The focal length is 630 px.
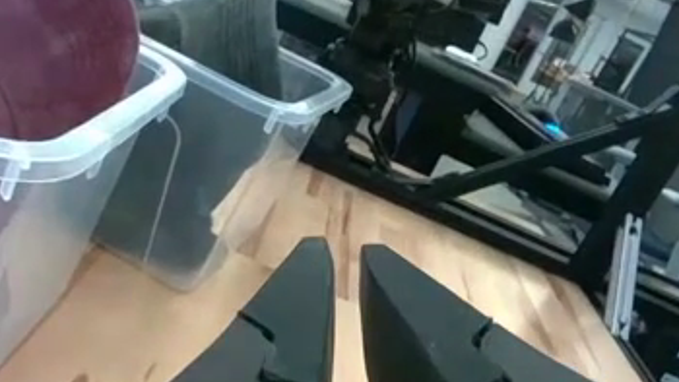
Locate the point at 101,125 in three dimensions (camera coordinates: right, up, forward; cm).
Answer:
(-9.7, 2.7, 24.9)

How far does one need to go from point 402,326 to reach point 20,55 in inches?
11.64

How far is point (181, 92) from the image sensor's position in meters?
0.336

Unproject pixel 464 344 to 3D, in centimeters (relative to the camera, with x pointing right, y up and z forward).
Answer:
(1.4, -1.7, 7.2)

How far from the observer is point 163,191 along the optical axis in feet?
1.443

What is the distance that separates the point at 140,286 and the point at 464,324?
40.9 cm

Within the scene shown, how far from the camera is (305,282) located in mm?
89

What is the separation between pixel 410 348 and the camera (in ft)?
0.254

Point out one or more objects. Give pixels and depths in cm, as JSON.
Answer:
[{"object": "bins", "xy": [179, 192], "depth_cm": 43.9}]

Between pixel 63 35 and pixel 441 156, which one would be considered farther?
pixel 441 156

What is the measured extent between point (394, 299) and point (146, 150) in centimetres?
37.3

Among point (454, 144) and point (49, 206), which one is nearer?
point (49, 206)

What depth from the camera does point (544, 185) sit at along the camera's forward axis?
3.399ft

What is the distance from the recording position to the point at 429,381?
0.071 meters

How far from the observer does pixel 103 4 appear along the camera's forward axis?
0.321 meters

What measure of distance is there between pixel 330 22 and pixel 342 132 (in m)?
0.142

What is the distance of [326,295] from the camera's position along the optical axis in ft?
0.275

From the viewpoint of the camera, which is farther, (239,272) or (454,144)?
(454,144)
